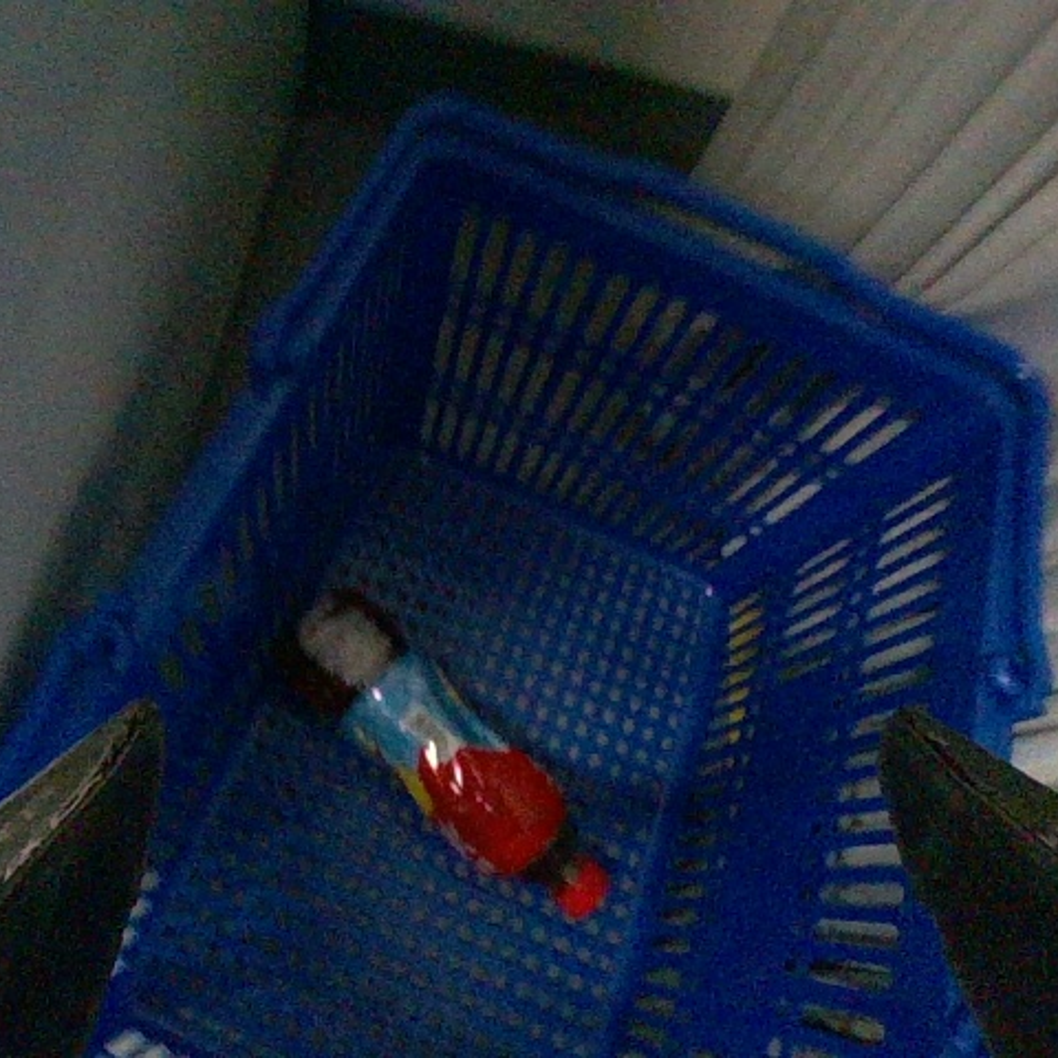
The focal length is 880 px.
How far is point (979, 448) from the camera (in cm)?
40.8
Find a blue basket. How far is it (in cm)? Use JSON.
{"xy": [688, 490], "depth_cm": 56.4}
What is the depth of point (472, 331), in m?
0.50
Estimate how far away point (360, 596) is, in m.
0.52
